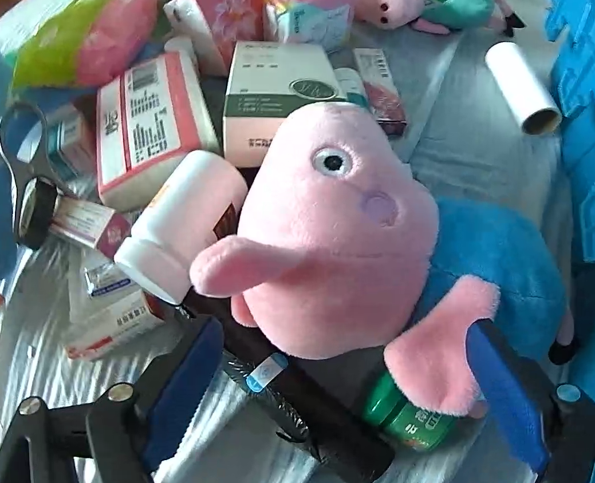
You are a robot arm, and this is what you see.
| real distance the spot at pixel <248, 250> to the spot at pixel <267, 123> | 9.7 centimeters |
| the spot at pixel <248, 250> or the spot at pixel <496, 10> farther away | The spot at pixel <496, 10> |
| camera range to the spot at pixel <208, 438> | 18.2 centimeters |
| the spot at pixel <198, 423> camera depth | 18.6 centimeters |
